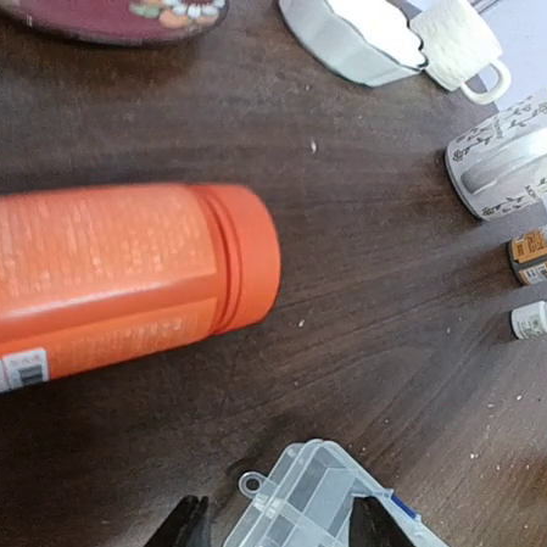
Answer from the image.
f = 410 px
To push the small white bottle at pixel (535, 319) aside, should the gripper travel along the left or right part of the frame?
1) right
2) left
1
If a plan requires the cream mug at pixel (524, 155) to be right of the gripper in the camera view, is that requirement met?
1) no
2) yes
2
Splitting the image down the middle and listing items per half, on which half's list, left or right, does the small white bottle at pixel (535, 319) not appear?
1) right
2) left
2
